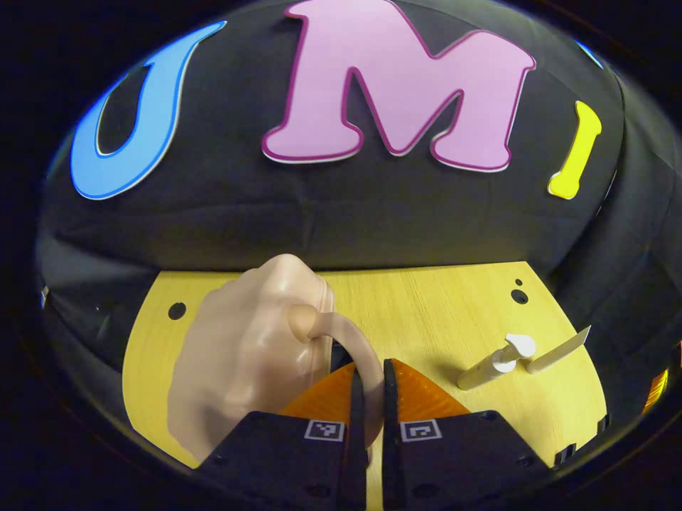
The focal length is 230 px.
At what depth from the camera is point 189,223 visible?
0.311m

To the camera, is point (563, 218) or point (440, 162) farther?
point (563, 218)

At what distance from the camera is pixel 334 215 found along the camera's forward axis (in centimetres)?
34.5

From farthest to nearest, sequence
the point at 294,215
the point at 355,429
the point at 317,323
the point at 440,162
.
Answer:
1. the point at 294,215
2. the point at 440,162
3. the point at 317,323
4. the point at 355,429

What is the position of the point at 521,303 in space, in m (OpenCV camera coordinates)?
(0.463, 0.143, 0.450)

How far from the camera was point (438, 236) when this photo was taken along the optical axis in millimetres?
414

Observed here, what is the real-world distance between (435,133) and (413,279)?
386 millimetres

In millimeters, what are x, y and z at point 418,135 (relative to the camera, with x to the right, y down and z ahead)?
(88, -171, 237)

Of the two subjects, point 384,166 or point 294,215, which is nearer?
point 384,166

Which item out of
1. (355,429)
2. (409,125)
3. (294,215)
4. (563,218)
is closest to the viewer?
(355,429)

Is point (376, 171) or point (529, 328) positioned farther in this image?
point (529, 328)

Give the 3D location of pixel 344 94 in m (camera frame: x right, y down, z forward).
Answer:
(-0.006, -0.197, 0.189)

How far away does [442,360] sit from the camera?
1.184ft

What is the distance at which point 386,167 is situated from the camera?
278 millimetres

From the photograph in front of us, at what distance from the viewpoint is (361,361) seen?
116 millimetres

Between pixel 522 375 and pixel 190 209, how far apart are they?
0.694 meters

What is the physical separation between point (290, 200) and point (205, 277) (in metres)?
0.385

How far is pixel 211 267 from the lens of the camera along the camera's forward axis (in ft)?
1.556

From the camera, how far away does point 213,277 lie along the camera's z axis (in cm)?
52.5

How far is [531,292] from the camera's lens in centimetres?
47.5

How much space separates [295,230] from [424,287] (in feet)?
1.083

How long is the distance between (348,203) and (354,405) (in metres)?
0.293

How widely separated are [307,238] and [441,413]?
35.5cm
